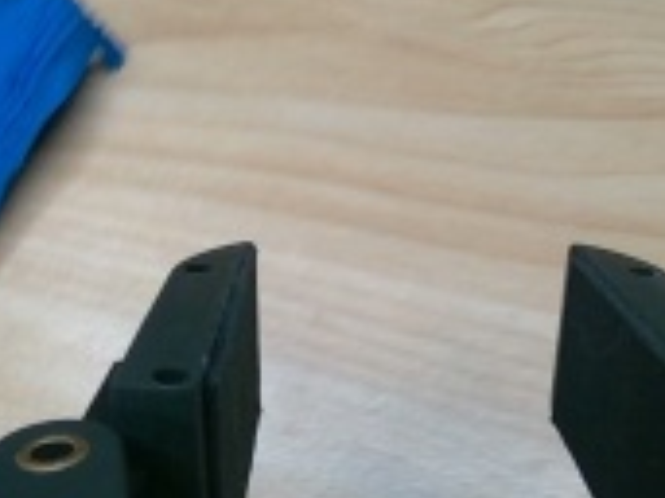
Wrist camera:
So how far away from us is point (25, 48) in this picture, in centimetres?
about 17.2 cm
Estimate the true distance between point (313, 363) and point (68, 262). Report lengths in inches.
about 1.9 in
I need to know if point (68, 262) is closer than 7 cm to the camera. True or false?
false
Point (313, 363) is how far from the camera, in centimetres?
about 13.9 cm
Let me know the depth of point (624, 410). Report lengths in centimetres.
about 8.4 cm
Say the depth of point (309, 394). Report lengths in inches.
about 5.4 in
